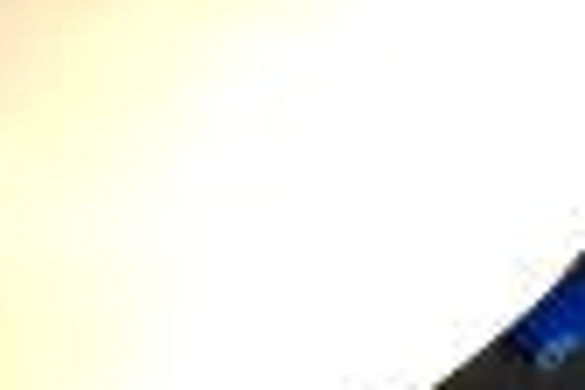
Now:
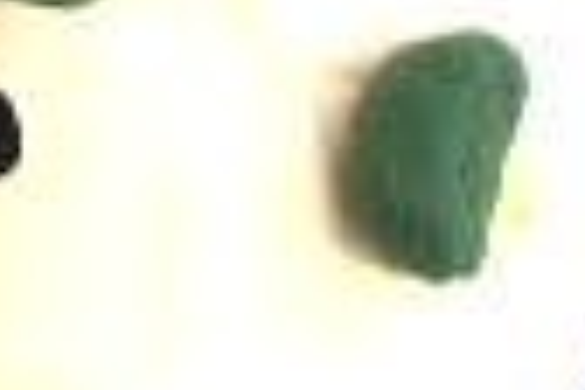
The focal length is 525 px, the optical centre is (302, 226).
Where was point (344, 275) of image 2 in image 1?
out of view
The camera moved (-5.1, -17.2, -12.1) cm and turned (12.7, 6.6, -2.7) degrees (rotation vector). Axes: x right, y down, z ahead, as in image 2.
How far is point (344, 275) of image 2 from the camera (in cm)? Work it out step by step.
In image 1: out of view, so can't triangulate
Estimated depth: about 31.1 cm
